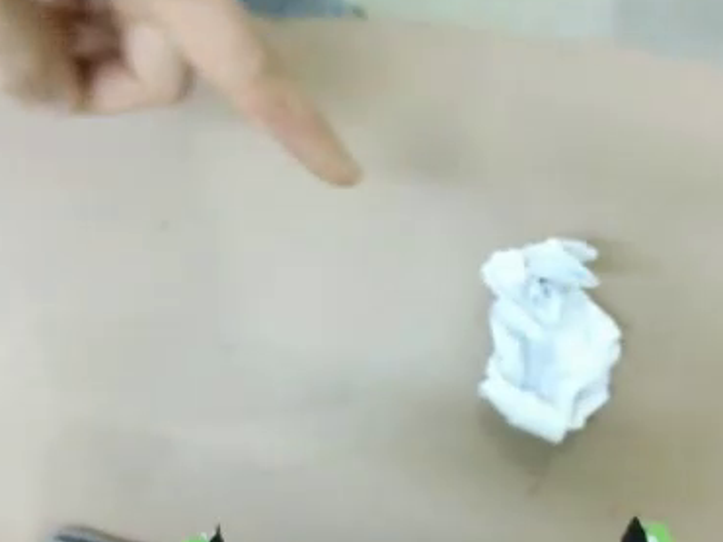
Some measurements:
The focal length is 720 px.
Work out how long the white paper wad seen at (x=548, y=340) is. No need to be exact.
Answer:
Approximately 8 centimeters.
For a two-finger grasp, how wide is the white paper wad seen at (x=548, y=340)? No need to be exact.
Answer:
Approximately 5 centimeters.
